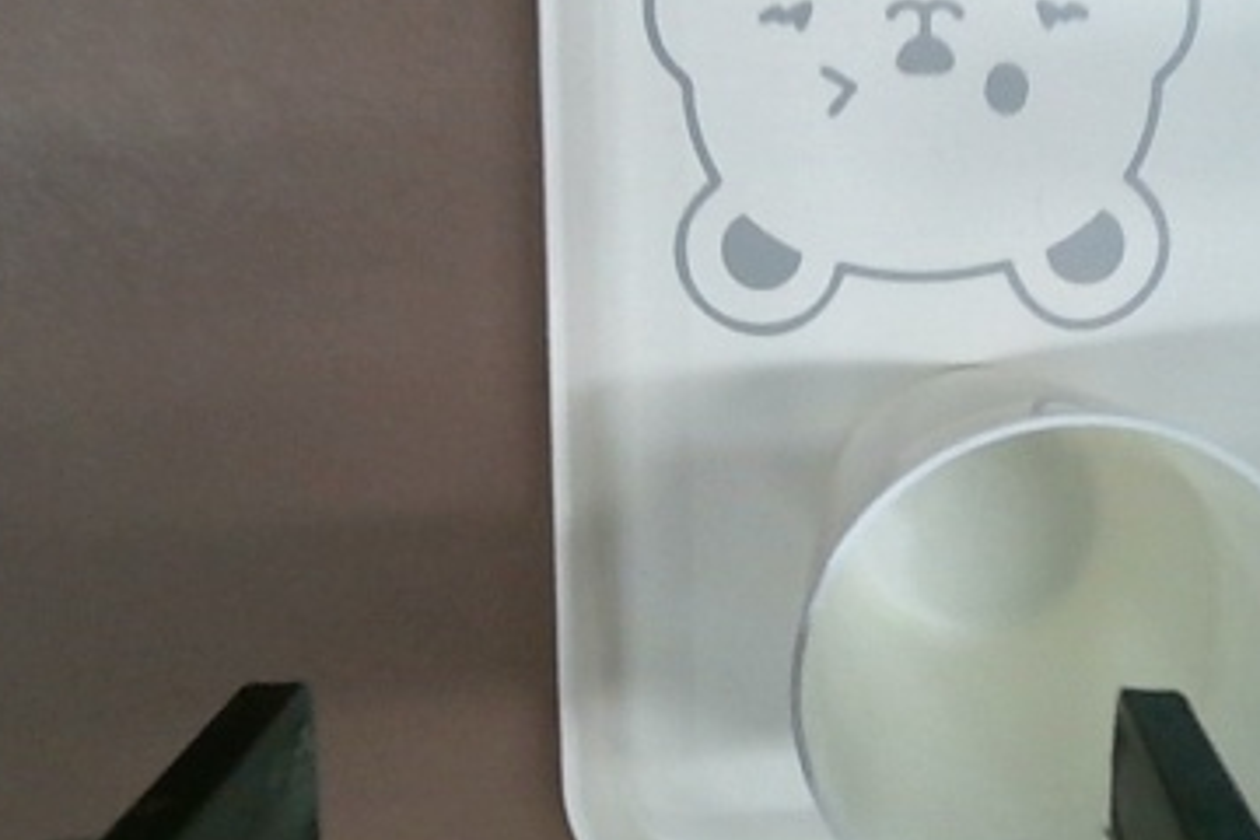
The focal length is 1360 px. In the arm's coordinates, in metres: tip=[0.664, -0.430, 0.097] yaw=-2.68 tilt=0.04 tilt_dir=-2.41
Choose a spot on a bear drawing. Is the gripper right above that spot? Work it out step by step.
Bear drawing: at (915, 85)
Spot straight below the gripper: (724, 533)
Error right in the image ≈ 0.038 m
Error up in the image ≈ 0.086 m
Image right, in the arm's axes = (cos(yaw), sin(yaw)) = (cos(-2.68), sin(-2.68)) = (-0.895, -0.445)
Image up, in the arm's axes = (-sin(yaw), cos(yaw)) = (0.445, -0.895)
Move = error right * image right + error up * image up = 0.038 * (-0.895, -0.445) + 0.086 * (0.445, -0.895) = (0.004, -0.094) m
Goal = tip + move = (0.664, -0.430) + (0.004, -0.094) = (0.668, -0.524) m
Length of the move = sqrt(0.004^2 + (-0.094)^2) = 0.094 m
Lined up (within 0.02 m)? 0.094 >= 0.02, so no
